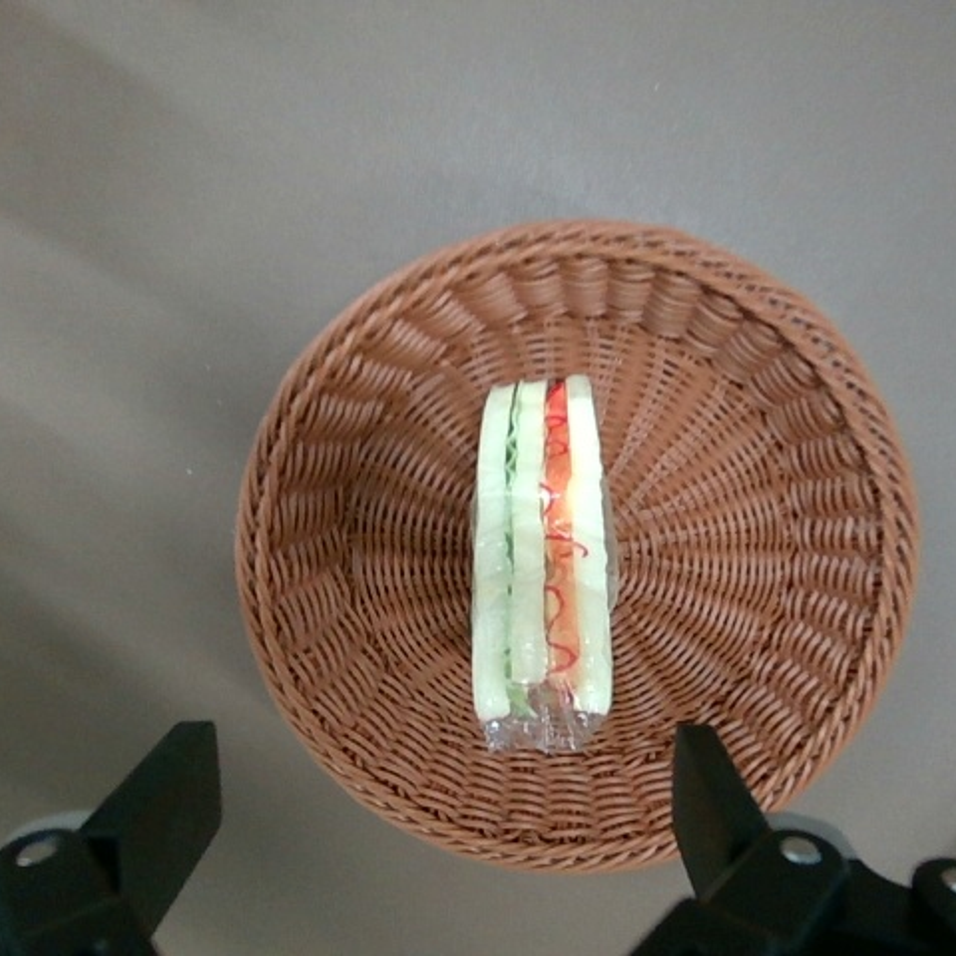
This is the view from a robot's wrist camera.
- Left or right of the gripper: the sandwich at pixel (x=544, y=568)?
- Going by the photo, right.
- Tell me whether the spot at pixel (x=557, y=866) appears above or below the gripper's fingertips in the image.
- The spot at pixel (x=557, y=866) appears below the gripper's fingertips in the image.
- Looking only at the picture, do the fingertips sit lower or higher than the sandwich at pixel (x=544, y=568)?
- The fingertips are lower in the picture.
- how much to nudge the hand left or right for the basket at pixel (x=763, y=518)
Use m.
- Best guess: 0.134 m right.
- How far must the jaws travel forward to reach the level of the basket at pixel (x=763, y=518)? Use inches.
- Roughly 8.1 in ahead of the tips.
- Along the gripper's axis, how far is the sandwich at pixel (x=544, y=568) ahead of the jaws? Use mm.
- 123 mm forward.
